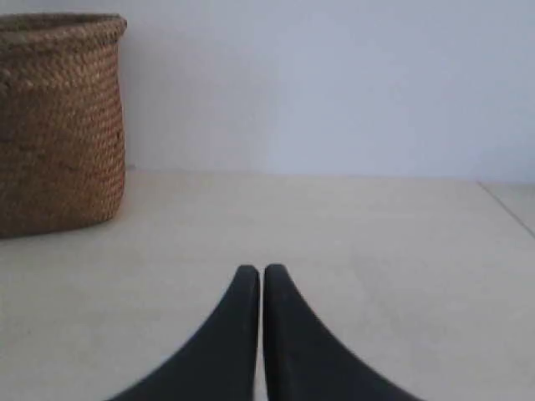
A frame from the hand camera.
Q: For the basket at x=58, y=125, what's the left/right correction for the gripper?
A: 22 centimeters left, more or less.
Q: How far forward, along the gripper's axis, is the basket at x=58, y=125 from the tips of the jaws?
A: 35 centimeters.
